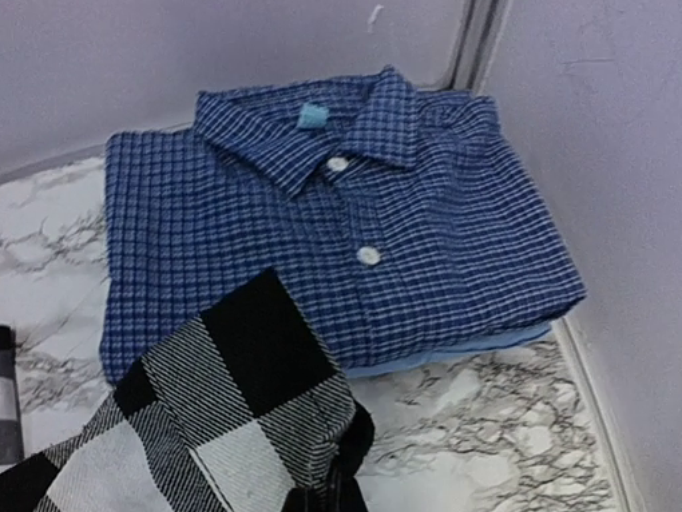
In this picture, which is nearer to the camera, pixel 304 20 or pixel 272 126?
pixel 272 126

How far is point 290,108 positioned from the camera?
1.079ft

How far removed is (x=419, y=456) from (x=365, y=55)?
1.229 ft

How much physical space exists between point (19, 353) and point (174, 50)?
29.8 cm

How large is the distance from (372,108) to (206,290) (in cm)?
17.4

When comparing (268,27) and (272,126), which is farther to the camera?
(268,27)

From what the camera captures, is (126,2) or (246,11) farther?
(246,11)

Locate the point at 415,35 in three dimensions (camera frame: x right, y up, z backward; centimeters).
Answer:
(7.9, 22.6, -43.4)

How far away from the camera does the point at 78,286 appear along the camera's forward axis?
0.339 metres

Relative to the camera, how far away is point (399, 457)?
28.9 centimetres

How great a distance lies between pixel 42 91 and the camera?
35.4cm

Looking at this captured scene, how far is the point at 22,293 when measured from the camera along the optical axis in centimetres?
33.2

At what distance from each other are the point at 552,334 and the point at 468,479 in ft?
0.438

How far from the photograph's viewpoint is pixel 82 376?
301 millimetres

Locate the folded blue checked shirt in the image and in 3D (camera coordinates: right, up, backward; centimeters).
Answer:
[341,235], at (0.0, 1.2, -27.5)

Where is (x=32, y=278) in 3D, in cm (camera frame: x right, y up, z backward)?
(-26.8, -1.8, -33.9)

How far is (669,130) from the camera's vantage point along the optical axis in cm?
25.5

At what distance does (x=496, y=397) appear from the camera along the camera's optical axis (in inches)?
12.31
